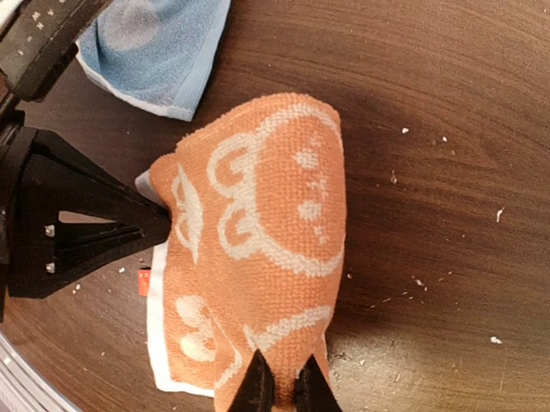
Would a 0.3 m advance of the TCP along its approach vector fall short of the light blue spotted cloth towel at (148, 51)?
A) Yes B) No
B) No
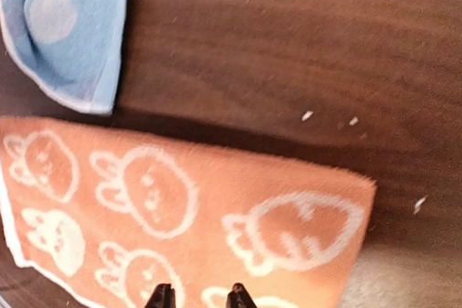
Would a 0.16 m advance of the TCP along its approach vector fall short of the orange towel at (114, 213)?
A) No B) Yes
A) No
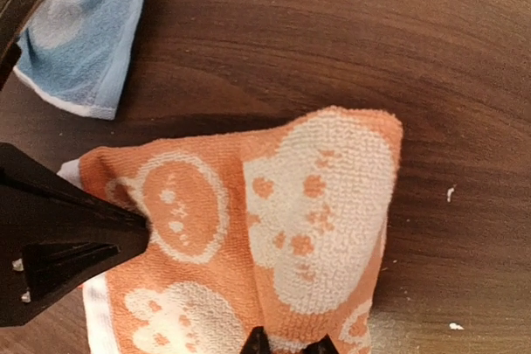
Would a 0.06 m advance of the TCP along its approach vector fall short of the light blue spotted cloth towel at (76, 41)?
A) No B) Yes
B) Yes
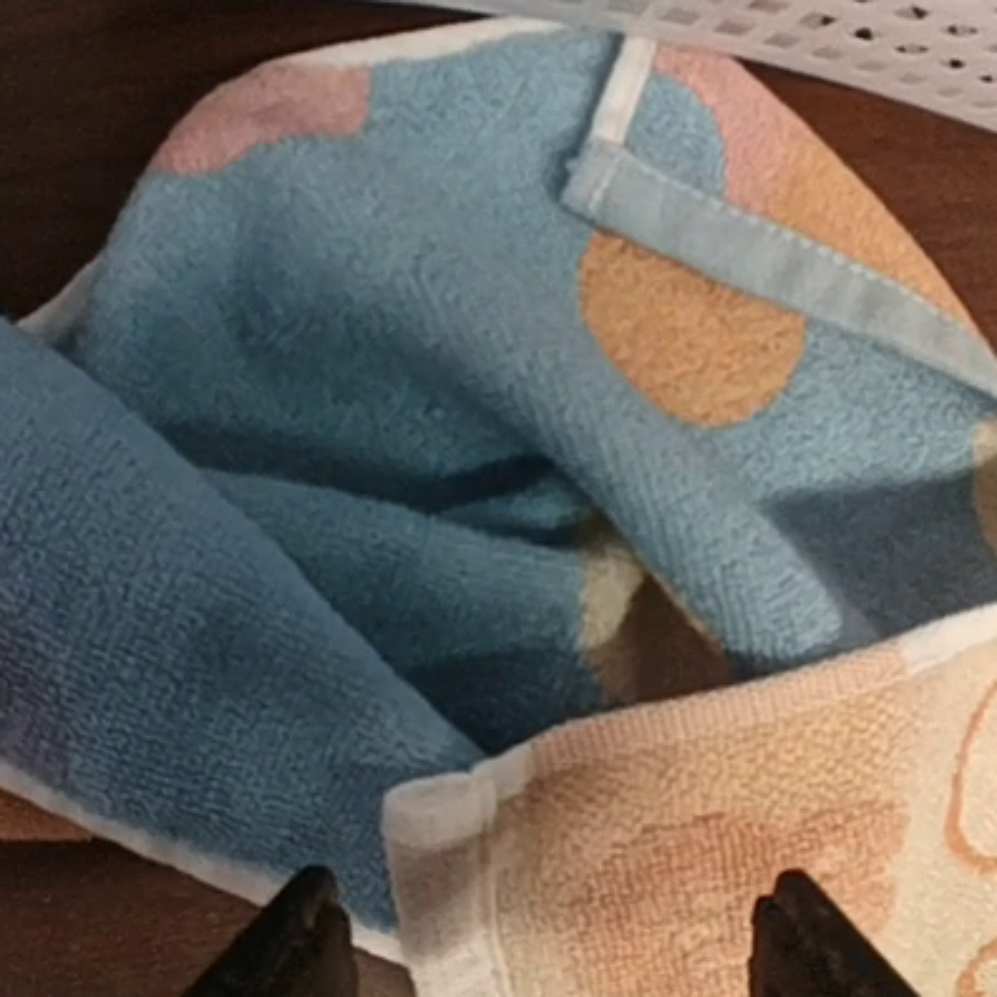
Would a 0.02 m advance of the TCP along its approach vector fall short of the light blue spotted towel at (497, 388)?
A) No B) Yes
B) Yes
